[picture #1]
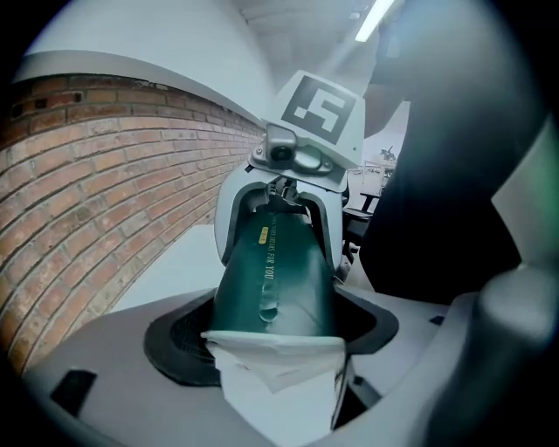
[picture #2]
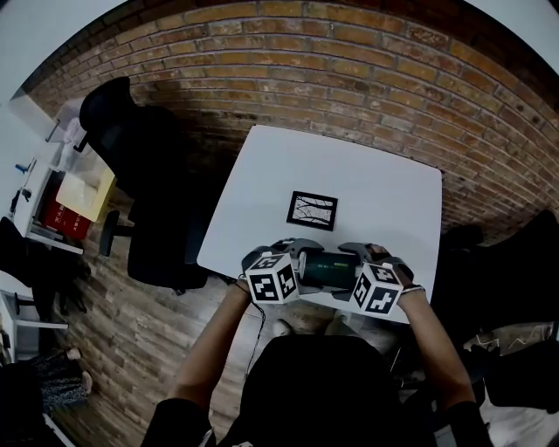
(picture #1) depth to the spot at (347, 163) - 10.5cm
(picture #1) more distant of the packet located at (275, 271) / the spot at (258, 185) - the spot at (258, 185)
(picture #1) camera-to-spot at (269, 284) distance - 7.9cm
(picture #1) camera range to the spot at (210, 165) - 75.0cm
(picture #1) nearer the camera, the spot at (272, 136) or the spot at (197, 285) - the spot at (272, 136)
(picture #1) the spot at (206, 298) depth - 7.7cm
